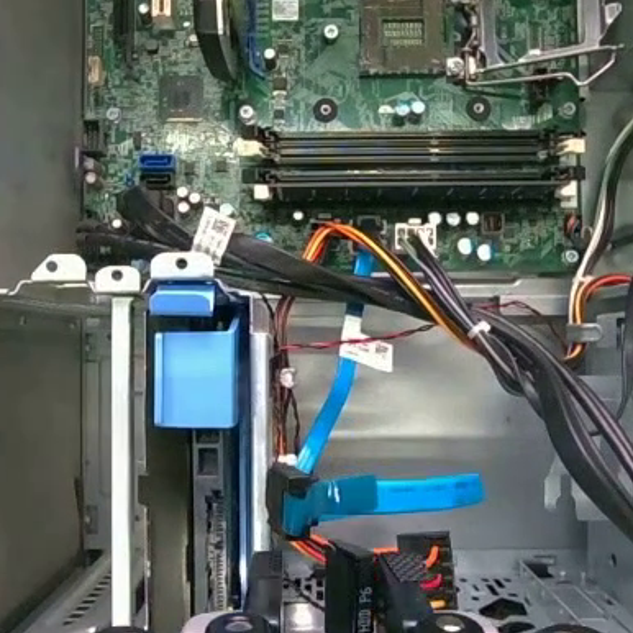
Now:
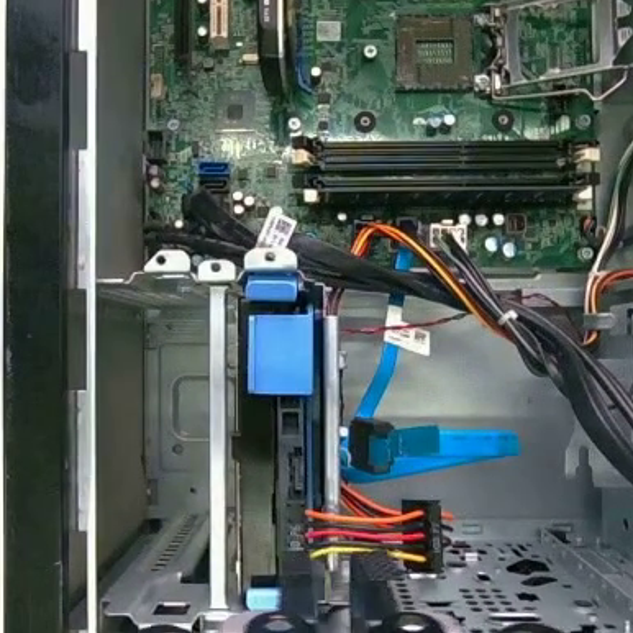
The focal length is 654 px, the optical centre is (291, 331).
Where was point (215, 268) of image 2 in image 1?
[116, 276]
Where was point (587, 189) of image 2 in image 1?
[571, 184]
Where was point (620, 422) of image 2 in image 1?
[605, 452]
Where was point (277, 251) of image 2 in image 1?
[191, 257]
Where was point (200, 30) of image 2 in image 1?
[142, 7]
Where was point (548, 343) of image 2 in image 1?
[524, 359]
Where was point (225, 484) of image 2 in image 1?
[130, 534]
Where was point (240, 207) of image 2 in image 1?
[185, 205]
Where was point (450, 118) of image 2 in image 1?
[419, 106]
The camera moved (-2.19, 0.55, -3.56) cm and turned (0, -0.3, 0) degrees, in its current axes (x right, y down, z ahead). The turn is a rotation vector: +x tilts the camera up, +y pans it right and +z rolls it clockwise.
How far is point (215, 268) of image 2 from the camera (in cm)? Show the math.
In image 1: (116, 276)
Lens distortion: small
Without the rotation = (116, 276) rotated by (0, 0.3, 0) degrees = (120, 276)
Parallax in x = 120 - 215 = -95 px
Pixels from centre = 120 - 291 = -171 px
Depth = (focal length * move right - pixels from centre * move ahead) / parallax = (654 * (-2.19) - (-171) * (-3.56)) / (-95) = (-1432.26 - 608.76) / (-95) = -2041.02 / (-95) = 21.5 cm
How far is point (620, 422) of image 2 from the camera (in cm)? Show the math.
In image 1: (605, 452)
Lens distortion: small
Without the rotation = (605, 452) rotated by (0, 0.3, 0) degrees = (609, 452)
Parallax in y = 452 - 422 = 30 px
Pixels from centre = 452 - 331 = 121 px
Depth = (focal length * move down - pixels from centre * move ahead) / parallax = (654 * 0.55 - 121 * (-3.56)) / 30 = (359.7 - (-430.76)) / 30 = 790.46 / 30 = 26.3 cm
